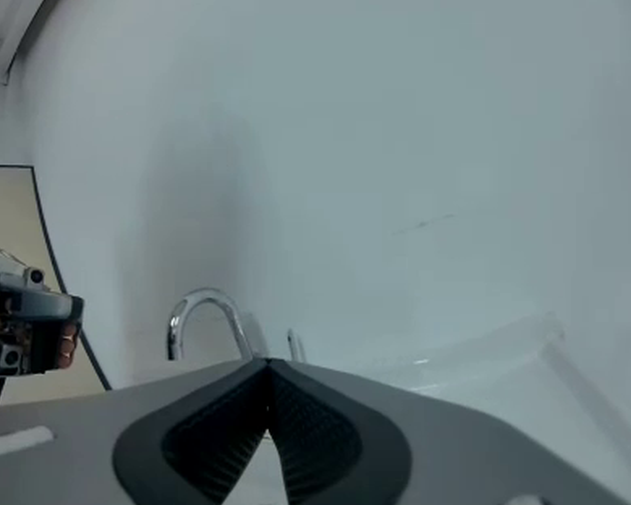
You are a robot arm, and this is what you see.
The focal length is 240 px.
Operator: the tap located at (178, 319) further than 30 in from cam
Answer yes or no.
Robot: no
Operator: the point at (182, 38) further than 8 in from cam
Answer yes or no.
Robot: yes
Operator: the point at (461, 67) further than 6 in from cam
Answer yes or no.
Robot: yes
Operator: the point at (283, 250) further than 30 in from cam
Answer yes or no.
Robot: no
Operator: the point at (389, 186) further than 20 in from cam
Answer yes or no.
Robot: no
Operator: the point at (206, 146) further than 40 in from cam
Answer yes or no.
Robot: no
